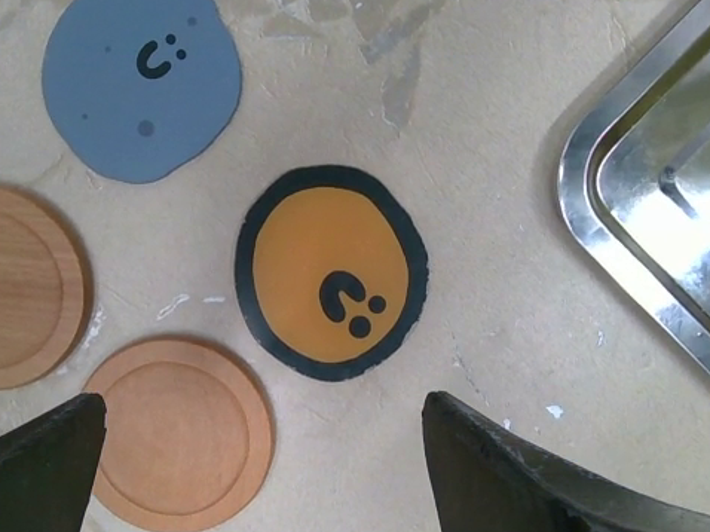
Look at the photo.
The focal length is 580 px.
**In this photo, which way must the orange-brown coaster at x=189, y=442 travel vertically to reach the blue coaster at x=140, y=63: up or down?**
up

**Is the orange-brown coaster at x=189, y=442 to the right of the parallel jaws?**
no

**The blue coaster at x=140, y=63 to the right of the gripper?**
no

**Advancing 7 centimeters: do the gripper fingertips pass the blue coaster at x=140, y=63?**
no

